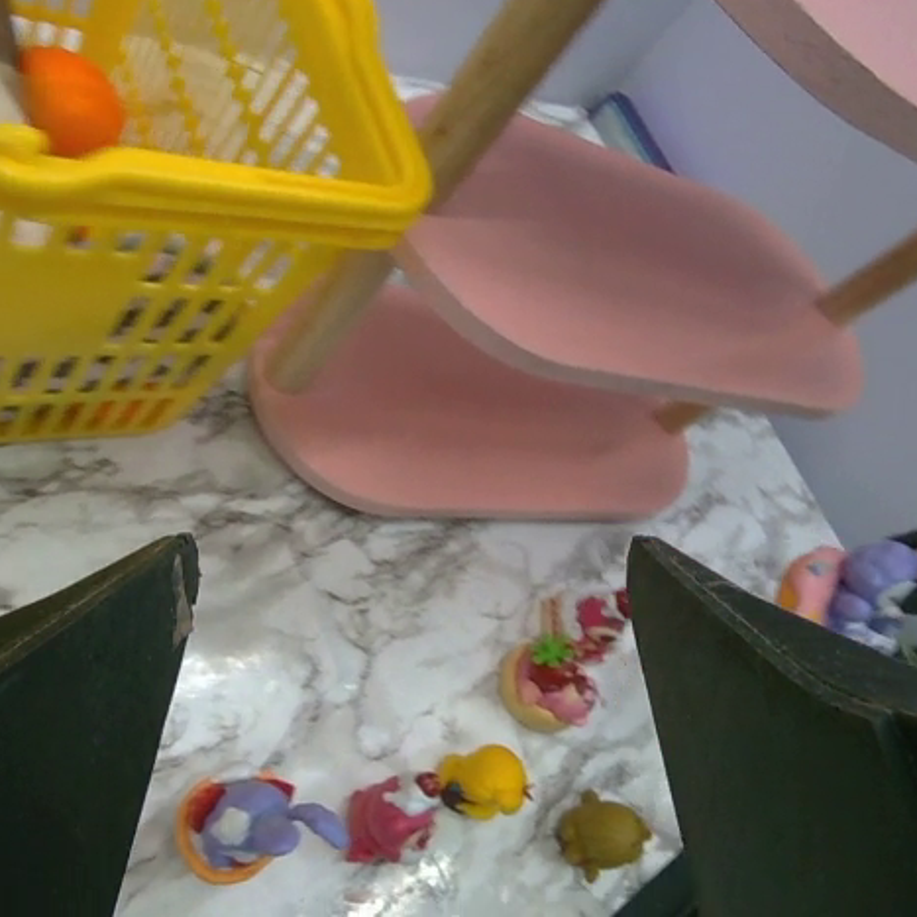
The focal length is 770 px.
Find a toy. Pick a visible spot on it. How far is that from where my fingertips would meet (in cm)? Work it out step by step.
Where the fingertips would meet: pixel (408, 552), depth ≈ 14.9 cm
Toy: pixel (603, 833), depth ≈ 44.0 cm
Ahead = object depth - fingertip depth = 44.0 - 14.9 = 29.1 cm
Right of the fingertips ≈ 10.0 cm
Down from the fingertips ≈ 19.9 cm
Total distance = sqrt(ahead^2 + right^2 + down^2) = sqrt(29.1^2 + 10.0^2 + 19.9^2) = 36.6 cm
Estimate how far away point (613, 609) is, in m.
0.501
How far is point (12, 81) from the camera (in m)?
0.370
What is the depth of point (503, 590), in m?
0.537
